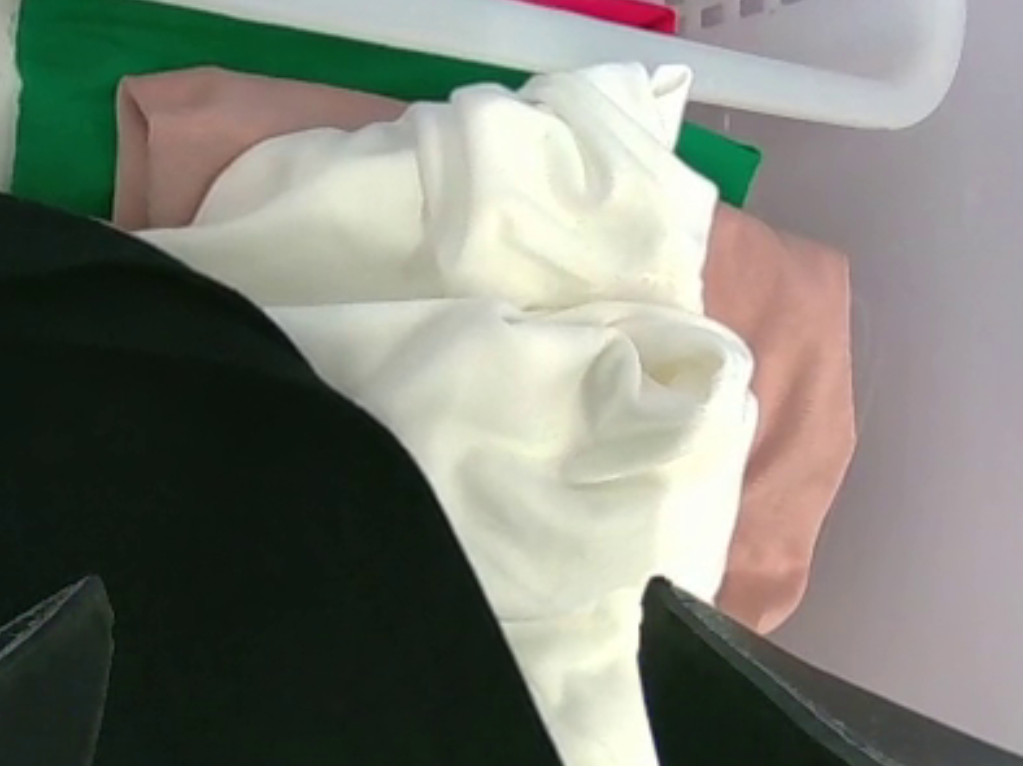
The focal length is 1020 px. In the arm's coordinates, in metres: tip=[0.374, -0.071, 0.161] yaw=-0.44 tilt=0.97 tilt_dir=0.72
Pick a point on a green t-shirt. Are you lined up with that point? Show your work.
Green t-shirt: pixel (81, 79)
Going straight down, the gripper lands at: (236, 578)
Offset right in the picture ≈ -0.012 m
Offset up in the picture ≈ 0.116 m
Picture right, in the arm's axes = (cos(yaw), sin(yaw)) = (cos(-0.44), sin(-0.44)) = (0.905, -0.426)
Picture up, in the arm's axes = (-sin(yaw), cos(yaw)) = (0.426, 0.905)
Move = offset right × picture right + offset up × picture up = -0.012 × (0.905, -0.426) + 0.116 × (0.426, 0.905) = (0.039, 0.110) m
New position = tip + move = (0.374, -0.071) + (0.039, 0.110) = (0.413, 0.039) m
Length of the move = √(0.039² + 0.110²) = 0.117 m
Lined up (within 0.02 m)? 0.117 ≥ 0.02, so no
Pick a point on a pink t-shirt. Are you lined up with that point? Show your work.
Pink t-shirt: pixel (795, 419)
Going straight down, the gripper lands at: (236, 578)
Offset right in the picture ≈ 0.176 m
Offset up in the picture ≈ 0.033 m
Picture right, in the arm's axes = (cos(yaw), sin(yaw)) = (cos(-0.44), sin(-0.44)) = (0.905, -0.426)
Picture up, in the arm's axes = (-sin(yaw), cos(yaw)) = (0.426, 0.905)
Move = offset right × picture right + offset up × picture up = 0.176 × (0.905, -0.426) + 0.033 × (0.426, 0.905) = (0.173, -0.045) m
New position = tip + move = (0.374, -0.071) + (0.173, -0.045) = (0.547, -0.116) m
Length of the move = √(0.173² + (-0.045)²) = 0.179 m
Lined up (within 0.02 m)? 0.179 ≥ 0.02, so no
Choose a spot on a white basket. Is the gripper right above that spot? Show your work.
White basket: pixel (858, 79)
Going straight down, the gripper lands at: (236, 578)
Offset right in the picture ≈ 0.177 m
Offset up in the picture ≈ 0.126 m
Picture right, in the arm's axes = (cos(yaw), sin(yaw)) = (cos(-0.44), sin(-0.44)) = (0.905, -0.426)
Picture up, in the arm's axes = (-sin(yaw), cos(yaw)) = (0.426, 0.905)
Move = offset right × picture right + offset up × picture up = 0.177 × (0.905, -0.426) + 0.126 × (0.426, 0.905) = (0.214, 0.039) m
New position = tip + move = (0.374, -0.071) + (0.214, 0.039) = (0.588, -0.032) m
Length of the move = √(0.214² + 0.039²) = 0.218 m
Lined up (within 0.02 m)? 0.218 ≥ 0.02, so no
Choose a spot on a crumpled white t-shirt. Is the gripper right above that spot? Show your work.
Crumpled white t-shirt: pixel (559, 341)
Going straight down, the gripper lands at: (236, 578)
Offset right in the picture ≈ 0.058 m
Offset up in the picture ≈ 0.045 m
Picture right, in the arm's axes = (cos(yaw), sin(yaw)) = (cos(-0.44), sin(-0.44)) = (0.905, -0.426)
Picture up, in the arm's axes = (-sin(yaw), cos(yaw)) = (0.426, 0.905)
Move = offset right × picture right + offset up × picture up = 0.058 × (0.905, -0.426) + 0.045 × (0.426, 0.905) = (0.072, 0.016) m
New position = tip + move = (0.374, -0.071) + (0.072, 0.016) = (0.446, -0.055) m
Length of the move = √(0.072² + 0.016²) = 0.074 m
Lined up (within 0.02 m)? 0.074 ≥ 0.02, so no
